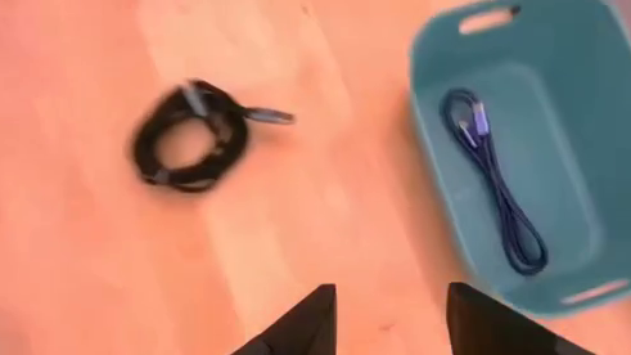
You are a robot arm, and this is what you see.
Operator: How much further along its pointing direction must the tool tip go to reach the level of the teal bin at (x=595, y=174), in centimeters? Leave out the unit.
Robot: 21.4
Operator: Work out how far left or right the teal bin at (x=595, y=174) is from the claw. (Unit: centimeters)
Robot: right 17.6
